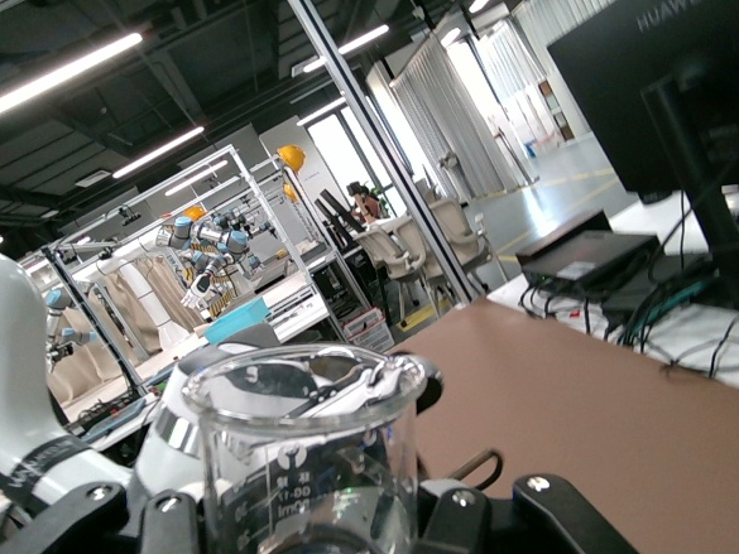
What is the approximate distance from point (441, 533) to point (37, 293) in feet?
1.746

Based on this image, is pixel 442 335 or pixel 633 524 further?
pixel 442 335

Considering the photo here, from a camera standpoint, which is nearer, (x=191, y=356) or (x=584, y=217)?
(x=191, y=356)

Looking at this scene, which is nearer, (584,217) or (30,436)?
(30,436)

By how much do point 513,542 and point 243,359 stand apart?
7.6 cm

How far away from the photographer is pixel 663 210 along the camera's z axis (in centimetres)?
116.9

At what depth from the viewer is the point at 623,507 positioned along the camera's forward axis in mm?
482

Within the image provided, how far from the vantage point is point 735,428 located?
0.499 metres

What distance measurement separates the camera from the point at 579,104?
0.887 metres

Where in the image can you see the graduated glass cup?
[303,467]

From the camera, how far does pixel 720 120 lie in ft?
2.137

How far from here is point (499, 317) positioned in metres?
1.072

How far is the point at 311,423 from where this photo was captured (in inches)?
3.63

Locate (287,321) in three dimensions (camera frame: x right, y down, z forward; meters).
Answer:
(-0.440, 0.236, 2.612)

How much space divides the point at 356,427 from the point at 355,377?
3.2 cm

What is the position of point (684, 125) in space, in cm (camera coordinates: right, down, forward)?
(40.9, -19.7, 63.4)

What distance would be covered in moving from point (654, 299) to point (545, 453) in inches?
12.68

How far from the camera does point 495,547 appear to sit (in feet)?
0.321
